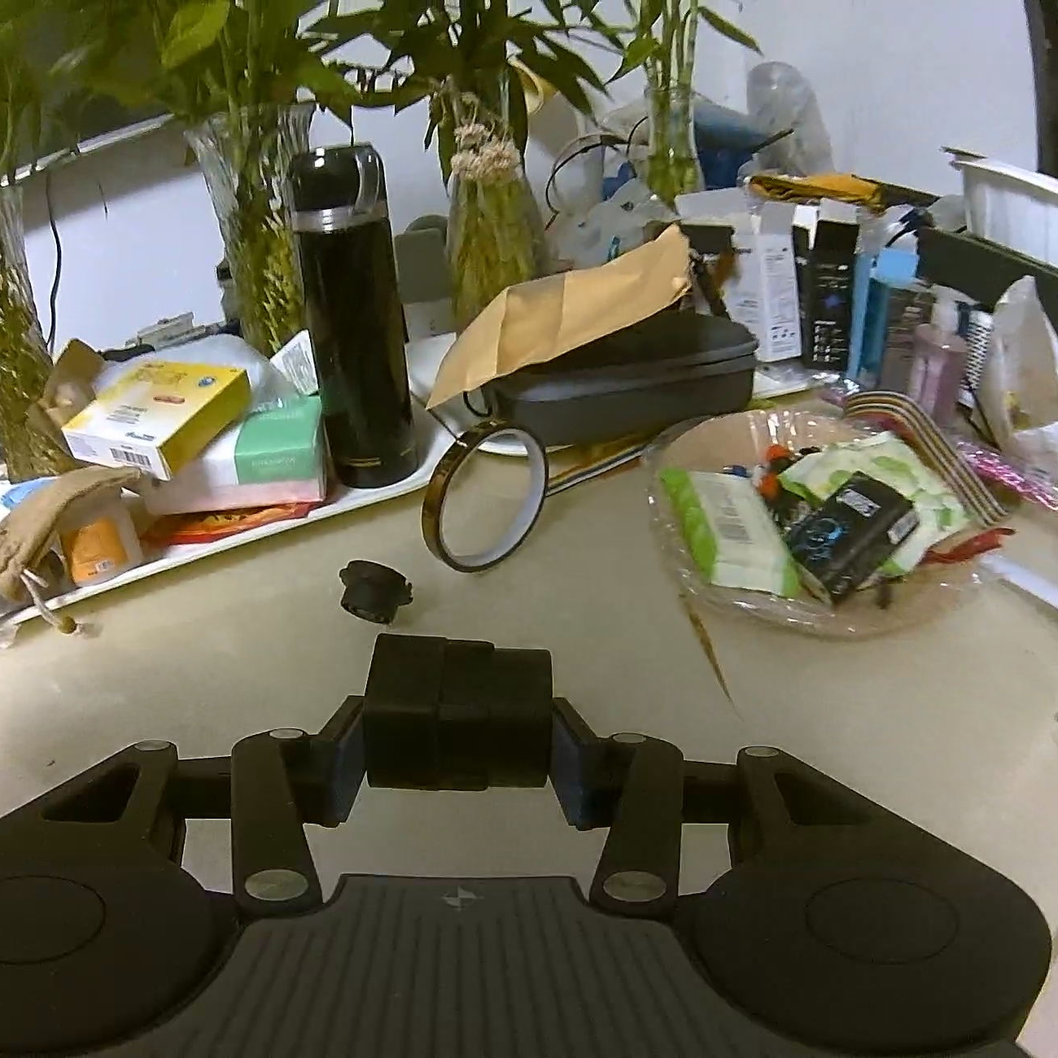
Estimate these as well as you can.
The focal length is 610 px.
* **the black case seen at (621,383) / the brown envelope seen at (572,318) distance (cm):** 5.5
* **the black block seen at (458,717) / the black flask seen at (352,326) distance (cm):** 32.8
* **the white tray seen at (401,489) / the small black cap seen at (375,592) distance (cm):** 11.0
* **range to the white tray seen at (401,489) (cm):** 40.1
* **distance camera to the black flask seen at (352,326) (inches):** 14.6
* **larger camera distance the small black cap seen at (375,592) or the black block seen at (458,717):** small black cap
